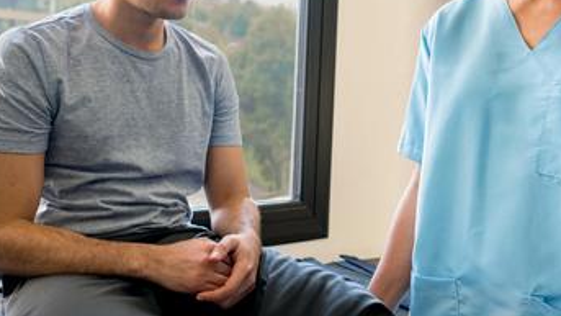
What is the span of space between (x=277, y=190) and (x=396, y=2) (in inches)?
31.7

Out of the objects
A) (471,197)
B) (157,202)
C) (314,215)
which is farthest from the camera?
(314,215)

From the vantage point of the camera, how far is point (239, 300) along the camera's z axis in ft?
3.89

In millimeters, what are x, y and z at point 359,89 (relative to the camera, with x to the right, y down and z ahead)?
(271, -233, 2372)

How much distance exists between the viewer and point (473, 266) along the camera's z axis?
102cm

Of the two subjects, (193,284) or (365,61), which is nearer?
(193,284)

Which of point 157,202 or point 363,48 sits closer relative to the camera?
point 157,202

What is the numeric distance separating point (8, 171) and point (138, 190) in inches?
9.0

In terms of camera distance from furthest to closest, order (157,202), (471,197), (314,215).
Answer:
(314,215) > (157,202) > (471,197)

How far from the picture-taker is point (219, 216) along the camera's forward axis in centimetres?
151

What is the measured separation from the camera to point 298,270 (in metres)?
1.15

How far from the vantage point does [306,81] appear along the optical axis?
87.7 inches

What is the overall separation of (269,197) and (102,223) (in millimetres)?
1013

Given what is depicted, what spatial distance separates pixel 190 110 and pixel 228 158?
162 millimetres

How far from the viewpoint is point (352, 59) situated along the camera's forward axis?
92.3 inches

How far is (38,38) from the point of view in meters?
1.26

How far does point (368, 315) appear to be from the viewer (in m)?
1.02

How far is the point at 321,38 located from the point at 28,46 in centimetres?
116

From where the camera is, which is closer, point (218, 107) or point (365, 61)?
point (218, 107)

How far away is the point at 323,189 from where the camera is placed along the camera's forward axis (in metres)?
2.27

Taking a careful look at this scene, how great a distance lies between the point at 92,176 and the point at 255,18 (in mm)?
1061

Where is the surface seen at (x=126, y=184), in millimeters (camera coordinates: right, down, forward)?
(-277, 49, 1316)

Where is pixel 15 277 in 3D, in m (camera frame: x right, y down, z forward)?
(-0.43, 0.20, 1.20)
